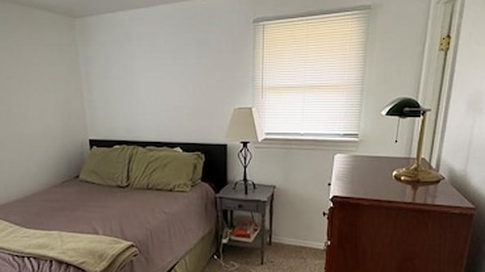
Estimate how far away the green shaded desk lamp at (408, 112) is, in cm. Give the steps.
Opposite edges: (401, 97), (419, 184)
Actual span ≈ 37.8 cm
Span in the image = √((419 − 401)² + (184 − 97)²) = 89 px
Focal length ≈ 330 px
Distance from the camera = focal length × actual span / span in the image = 330 × 37.8 / 89 = 140.2 cm
